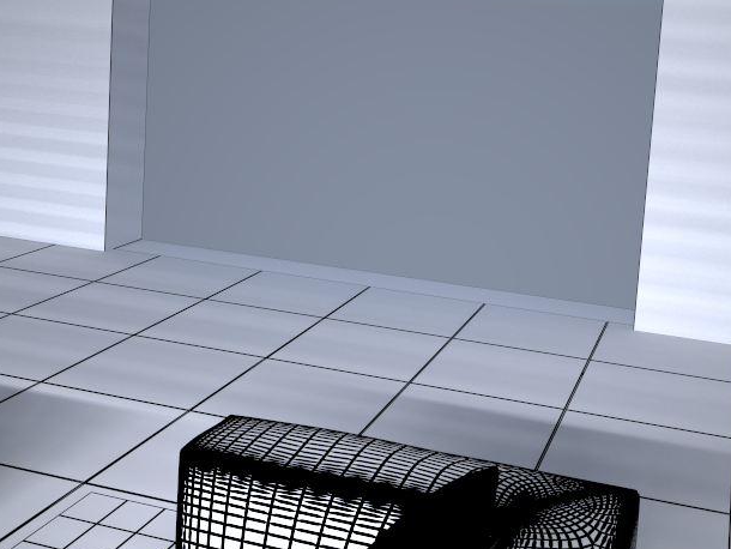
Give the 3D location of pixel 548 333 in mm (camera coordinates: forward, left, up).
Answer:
(4824, -828, -266)

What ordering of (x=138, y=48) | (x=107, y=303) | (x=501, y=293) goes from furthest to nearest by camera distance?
(x=138, y=48) > (x=501, y=293) > (x=107, y=303)

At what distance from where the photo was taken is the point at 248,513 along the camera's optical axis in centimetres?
214

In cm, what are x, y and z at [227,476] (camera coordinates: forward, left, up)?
(214, 26, -38)

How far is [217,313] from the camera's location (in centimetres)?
488

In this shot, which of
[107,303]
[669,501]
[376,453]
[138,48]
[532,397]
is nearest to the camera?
[376,453]

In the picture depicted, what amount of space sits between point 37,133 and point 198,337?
6.51 feet

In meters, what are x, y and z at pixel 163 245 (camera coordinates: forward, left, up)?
(6.08, 1.14, 0.17)

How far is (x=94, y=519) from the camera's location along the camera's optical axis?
3036mm

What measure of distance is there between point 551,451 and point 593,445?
0.17 meters

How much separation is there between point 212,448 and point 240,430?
3.8 inches

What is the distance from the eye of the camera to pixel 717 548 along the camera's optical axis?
302cm

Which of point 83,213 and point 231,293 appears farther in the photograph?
point 83,213

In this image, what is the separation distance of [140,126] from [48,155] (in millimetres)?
512

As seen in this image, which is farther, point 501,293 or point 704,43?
point 501,293

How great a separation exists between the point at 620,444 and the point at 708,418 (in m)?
0.47

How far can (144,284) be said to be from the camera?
5.28 metres

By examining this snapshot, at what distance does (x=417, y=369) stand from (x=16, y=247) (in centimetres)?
265

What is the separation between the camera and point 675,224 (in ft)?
15.6

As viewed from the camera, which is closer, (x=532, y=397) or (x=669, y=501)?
(x=669, y=501)

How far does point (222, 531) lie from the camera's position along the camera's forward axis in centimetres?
217

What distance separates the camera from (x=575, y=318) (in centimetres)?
508

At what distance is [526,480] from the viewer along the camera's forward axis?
2087 millimetres
